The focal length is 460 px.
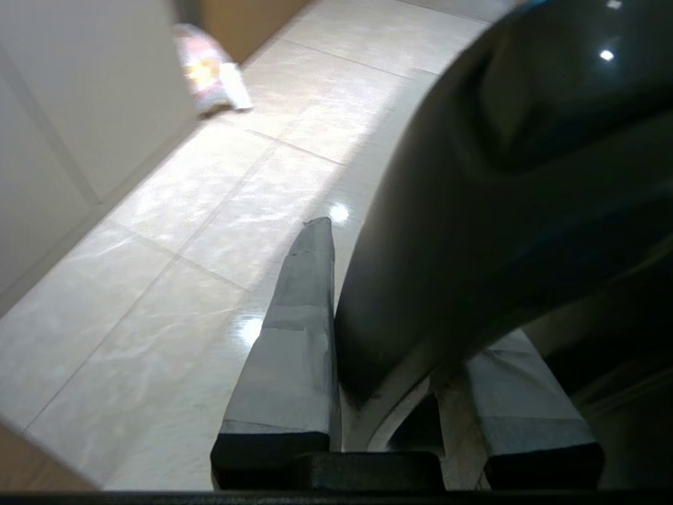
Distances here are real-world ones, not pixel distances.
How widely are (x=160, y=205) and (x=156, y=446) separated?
1.32 m

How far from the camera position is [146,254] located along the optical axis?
1.40 metres

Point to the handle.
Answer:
[444, 232]

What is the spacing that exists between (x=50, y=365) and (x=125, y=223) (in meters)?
0.49

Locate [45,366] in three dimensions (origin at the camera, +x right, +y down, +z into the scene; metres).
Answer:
(-0.775, 0.303, 1.194)

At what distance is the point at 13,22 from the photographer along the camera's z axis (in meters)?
1.03

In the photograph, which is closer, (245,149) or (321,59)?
(245,149)

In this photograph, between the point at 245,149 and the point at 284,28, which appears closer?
the point at 245,149

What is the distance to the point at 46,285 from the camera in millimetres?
1336

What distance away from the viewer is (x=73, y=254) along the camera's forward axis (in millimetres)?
1400

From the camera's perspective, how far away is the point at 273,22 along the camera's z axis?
83.06 inches

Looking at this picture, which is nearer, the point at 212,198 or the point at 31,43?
the point at 31,43

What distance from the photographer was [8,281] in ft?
4.10

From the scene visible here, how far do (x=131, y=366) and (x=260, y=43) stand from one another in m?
1.55

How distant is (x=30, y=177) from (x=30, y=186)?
25 millimetres

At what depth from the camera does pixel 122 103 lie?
138.7 cm

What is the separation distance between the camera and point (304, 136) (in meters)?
1.75

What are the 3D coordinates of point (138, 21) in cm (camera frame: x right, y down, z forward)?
(-57.9, -67.4, 132.9)
